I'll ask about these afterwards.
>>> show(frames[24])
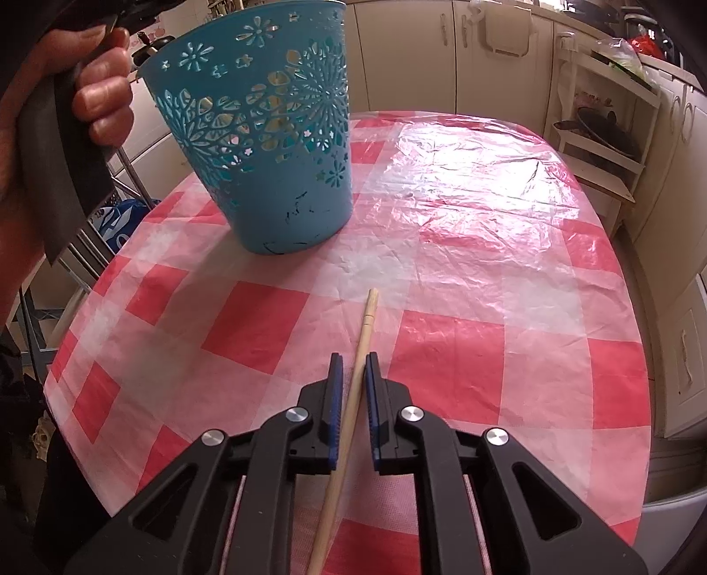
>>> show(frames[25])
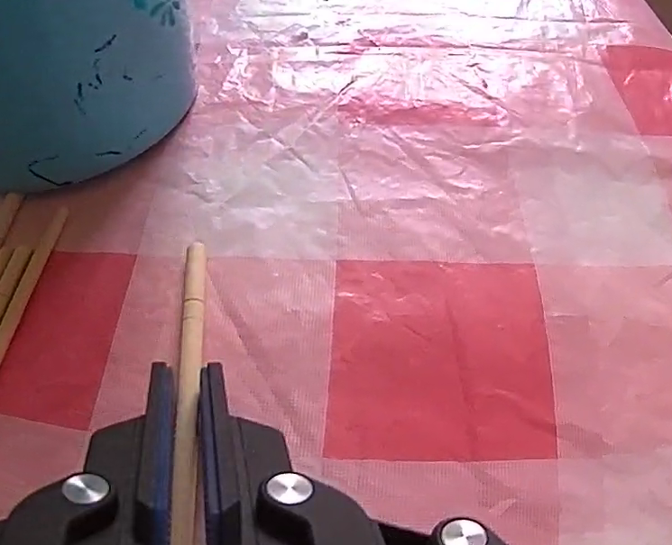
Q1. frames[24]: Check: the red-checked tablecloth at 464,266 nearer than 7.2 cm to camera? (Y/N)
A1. N

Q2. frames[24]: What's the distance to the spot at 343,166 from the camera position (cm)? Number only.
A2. 16.7

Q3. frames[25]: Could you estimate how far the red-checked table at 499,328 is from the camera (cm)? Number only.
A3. 14.1

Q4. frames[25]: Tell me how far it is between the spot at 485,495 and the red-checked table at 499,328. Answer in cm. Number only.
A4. 4.4

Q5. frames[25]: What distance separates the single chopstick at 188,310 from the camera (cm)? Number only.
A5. 13.8

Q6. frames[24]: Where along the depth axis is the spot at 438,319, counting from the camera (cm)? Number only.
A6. 14.2

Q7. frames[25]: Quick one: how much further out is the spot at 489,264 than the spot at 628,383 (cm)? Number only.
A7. 2.2

